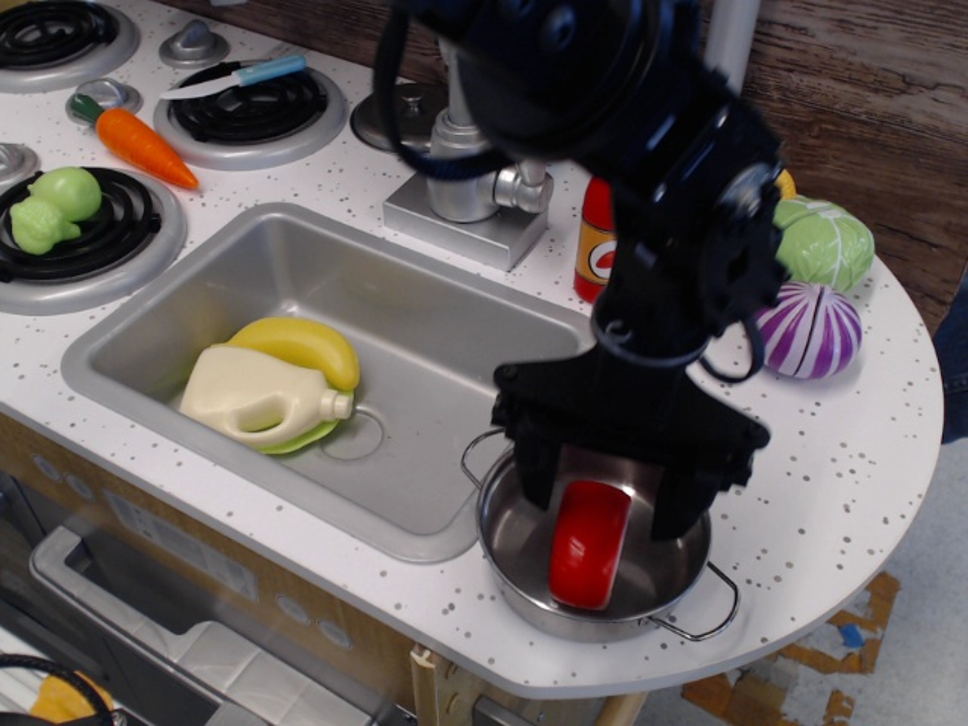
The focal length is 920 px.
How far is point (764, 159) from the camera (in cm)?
24.4
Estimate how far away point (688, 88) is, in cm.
21.6
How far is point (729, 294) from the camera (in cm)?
27.6
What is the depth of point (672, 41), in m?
0.204
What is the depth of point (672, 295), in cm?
27.6
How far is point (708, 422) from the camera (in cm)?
33.6
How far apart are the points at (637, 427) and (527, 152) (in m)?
0.157
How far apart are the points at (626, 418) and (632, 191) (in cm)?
12.4
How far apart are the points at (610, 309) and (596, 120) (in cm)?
12.6
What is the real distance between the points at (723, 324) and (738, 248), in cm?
3.5
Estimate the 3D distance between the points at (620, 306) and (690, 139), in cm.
8.6
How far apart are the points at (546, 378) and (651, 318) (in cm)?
6.7
